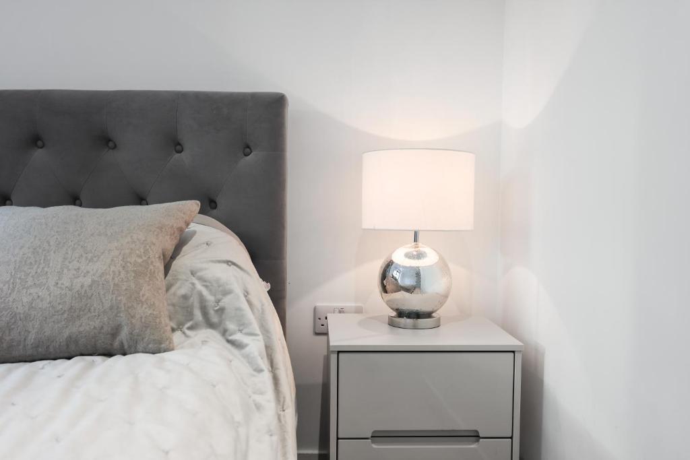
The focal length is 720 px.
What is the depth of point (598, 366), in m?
1.60
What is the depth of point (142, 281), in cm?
149.7
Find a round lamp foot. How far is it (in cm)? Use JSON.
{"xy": [414, 322], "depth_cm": 190.7}
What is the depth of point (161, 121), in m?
1.97
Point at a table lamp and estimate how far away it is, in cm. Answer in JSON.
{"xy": [417, 210], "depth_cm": 182.8}
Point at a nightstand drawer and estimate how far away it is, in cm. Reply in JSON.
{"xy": [424, 393], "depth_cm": 176.5}
